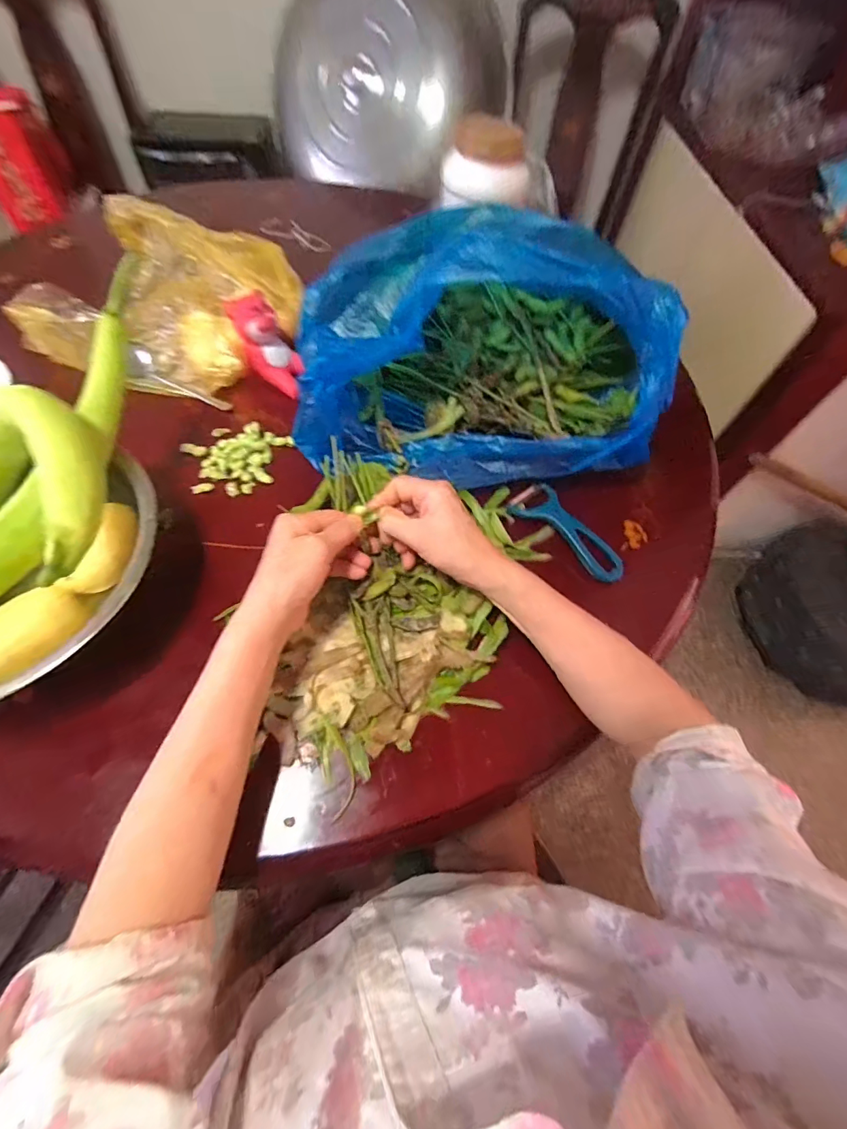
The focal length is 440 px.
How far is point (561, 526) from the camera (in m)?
0.480
